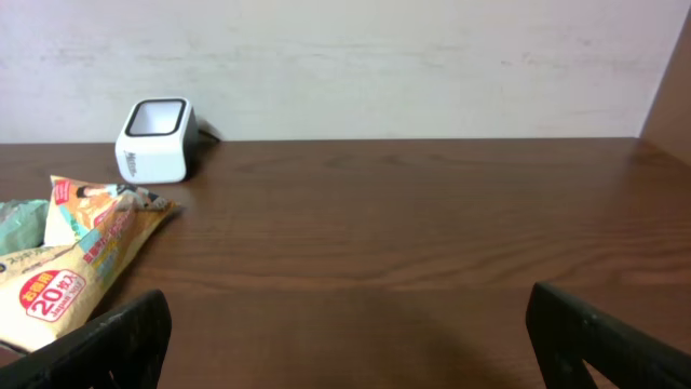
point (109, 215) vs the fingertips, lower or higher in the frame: higher
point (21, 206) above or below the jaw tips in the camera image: above
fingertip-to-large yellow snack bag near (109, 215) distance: 32 centimeters
